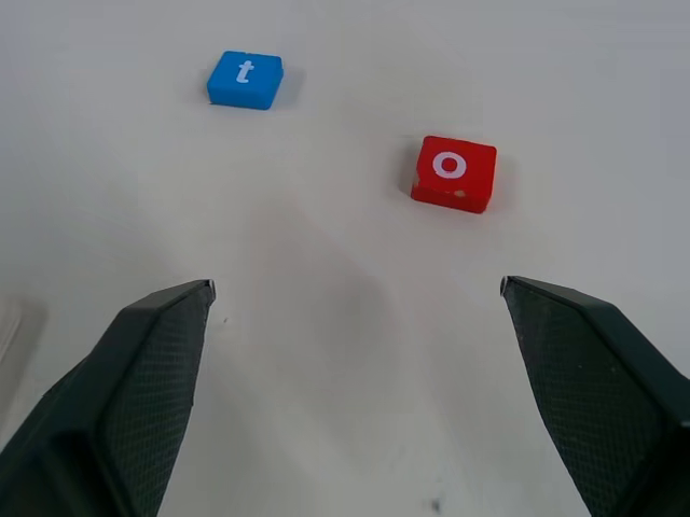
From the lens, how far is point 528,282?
0.314ft

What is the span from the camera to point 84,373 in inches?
2.42

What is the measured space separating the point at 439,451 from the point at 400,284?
0.199ft

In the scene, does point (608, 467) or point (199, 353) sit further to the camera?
point (199, 353)

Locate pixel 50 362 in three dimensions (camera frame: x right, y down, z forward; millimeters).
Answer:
(-108, 39, 157)

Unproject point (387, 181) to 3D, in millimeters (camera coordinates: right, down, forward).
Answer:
(22, -35, 195)

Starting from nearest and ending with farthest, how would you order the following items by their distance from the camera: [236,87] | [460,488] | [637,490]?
[637,490], [460,488], [236,87]

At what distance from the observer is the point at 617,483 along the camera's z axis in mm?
65

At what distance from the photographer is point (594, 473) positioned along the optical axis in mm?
69

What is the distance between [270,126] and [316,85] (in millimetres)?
39

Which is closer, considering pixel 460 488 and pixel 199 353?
pixel 199 353

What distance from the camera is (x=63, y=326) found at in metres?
0.16

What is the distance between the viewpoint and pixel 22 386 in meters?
0.15

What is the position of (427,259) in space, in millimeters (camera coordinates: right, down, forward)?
(35, 0, 171)

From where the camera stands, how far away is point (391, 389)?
144 millimetres

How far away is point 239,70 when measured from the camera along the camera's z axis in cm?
21.8

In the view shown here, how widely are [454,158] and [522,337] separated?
0.346ft

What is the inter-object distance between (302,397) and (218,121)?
5.95 inches

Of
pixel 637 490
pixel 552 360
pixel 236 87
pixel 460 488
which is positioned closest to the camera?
pixel 637 490

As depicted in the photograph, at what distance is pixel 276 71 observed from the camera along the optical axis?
219mm

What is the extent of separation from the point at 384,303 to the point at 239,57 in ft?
0.51

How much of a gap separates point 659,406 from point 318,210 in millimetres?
147

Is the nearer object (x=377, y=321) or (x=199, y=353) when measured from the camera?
(x=199, y=353)
